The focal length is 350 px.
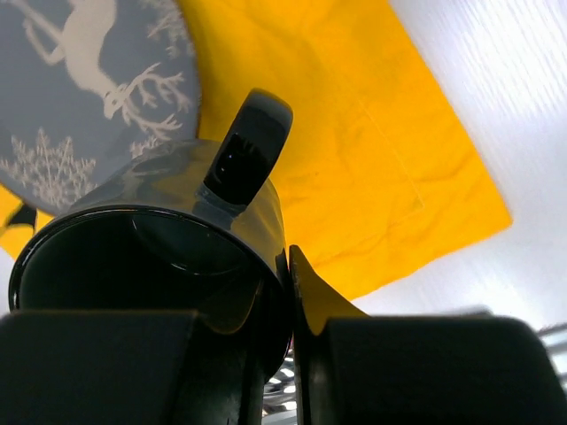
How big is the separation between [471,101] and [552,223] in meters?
0.097

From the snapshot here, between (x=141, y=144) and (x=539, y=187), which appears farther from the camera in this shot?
(x=141, y=144)

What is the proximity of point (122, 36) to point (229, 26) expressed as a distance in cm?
7.0

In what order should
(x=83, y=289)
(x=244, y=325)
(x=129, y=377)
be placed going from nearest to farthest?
(x=129, y=377), (x=244, y=325), (x=83, y=289)

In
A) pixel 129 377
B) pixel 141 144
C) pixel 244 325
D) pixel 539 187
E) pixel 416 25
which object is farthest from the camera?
pixel 141 144

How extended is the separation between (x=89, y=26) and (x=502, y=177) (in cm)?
27.7

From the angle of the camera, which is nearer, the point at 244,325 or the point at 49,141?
the point at 244,325

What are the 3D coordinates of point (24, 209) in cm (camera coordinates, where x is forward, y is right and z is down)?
(30.5, -23.2, -0.2)

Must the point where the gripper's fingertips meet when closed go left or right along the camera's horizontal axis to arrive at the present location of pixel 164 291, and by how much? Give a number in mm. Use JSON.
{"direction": "left", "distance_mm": 50}

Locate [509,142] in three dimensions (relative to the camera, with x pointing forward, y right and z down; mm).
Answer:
(203, 133, -41)

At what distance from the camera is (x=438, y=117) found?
0.204 metres

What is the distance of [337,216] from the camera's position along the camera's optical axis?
0.245m

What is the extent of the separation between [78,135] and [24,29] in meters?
0.072

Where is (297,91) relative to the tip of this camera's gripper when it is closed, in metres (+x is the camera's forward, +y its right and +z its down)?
(0.065, 0.010, -0.093)

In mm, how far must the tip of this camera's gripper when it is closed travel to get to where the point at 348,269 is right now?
125

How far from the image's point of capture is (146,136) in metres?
0.242

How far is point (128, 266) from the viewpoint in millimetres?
149

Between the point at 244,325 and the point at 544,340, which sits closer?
the point at 244,325

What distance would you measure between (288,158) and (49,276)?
15.5cm

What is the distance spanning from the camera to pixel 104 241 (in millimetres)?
140

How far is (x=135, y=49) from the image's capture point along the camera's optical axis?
217 millimetres

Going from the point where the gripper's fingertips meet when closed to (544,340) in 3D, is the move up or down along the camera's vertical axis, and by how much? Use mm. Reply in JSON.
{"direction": "down", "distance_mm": 78}

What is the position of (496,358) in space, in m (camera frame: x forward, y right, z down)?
(0.031, 0.019, 0.013)

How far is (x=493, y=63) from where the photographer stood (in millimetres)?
188

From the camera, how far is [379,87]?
20.4 cm

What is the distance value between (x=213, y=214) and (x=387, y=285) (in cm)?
19.8

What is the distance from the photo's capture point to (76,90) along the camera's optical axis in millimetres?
242
